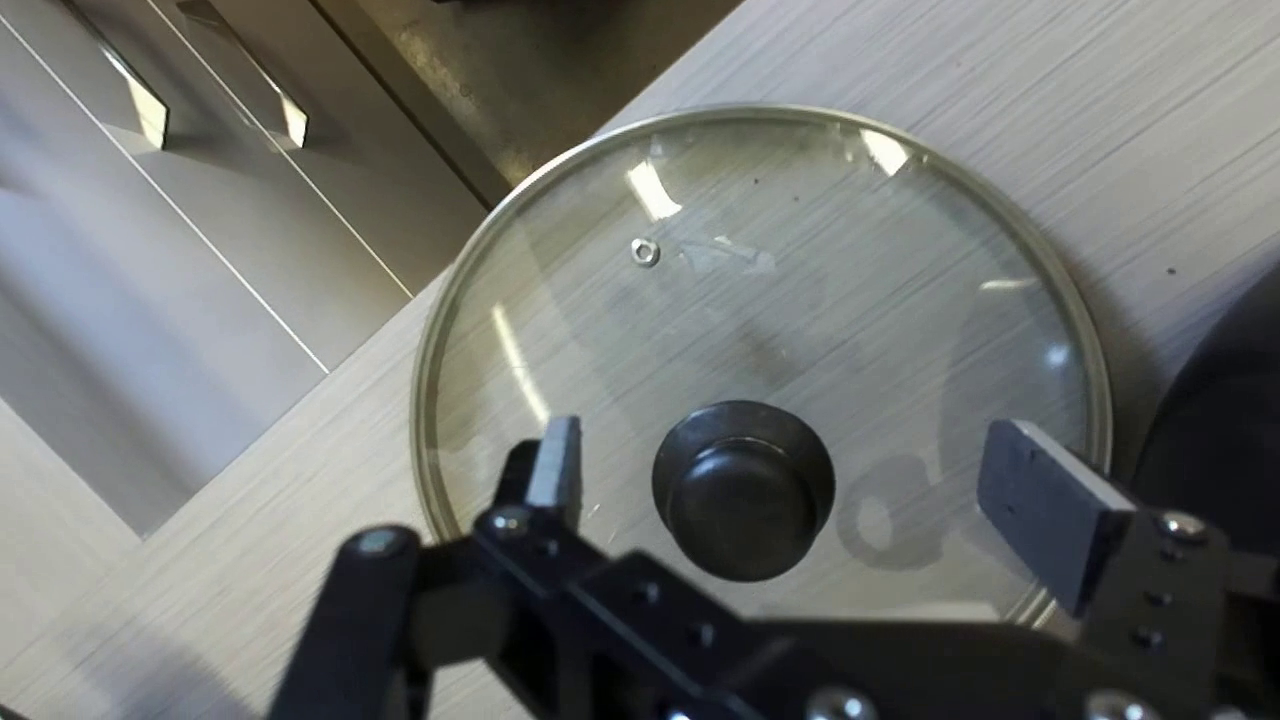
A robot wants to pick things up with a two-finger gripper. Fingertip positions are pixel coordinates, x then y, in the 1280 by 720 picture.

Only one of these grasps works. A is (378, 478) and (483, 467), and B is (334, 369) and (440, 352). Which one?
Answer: A

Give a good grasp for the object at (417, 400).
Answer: [[392, 430], [458, 429]]

